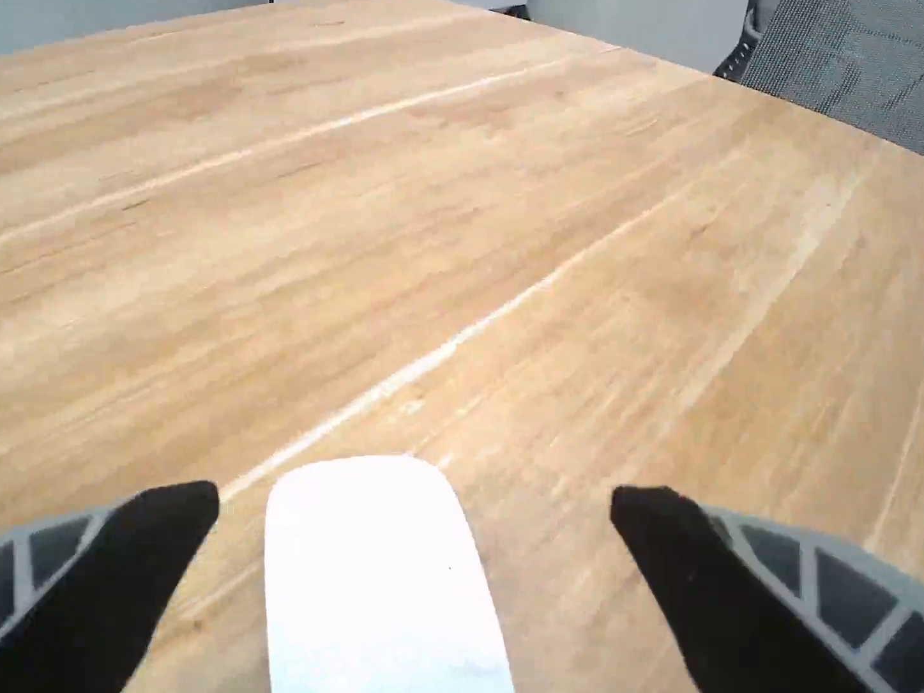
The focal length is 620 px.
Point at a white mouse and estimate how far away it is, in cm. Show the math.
Location: (391, 681)
Edges: (271, 682), (503, 643)
Apparent span = sqrt((503 - 271)^2 + (682 - 643)^2) = 235 px
True span: about 5.7 cm
Distance from the camera = focal length * true span / apparent span = 620 * 5.7 / 235 = 15.0 cm
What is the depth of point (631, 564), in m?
0.187
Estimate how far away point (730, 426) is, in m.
0.237
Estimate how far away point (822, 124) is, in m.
0.538
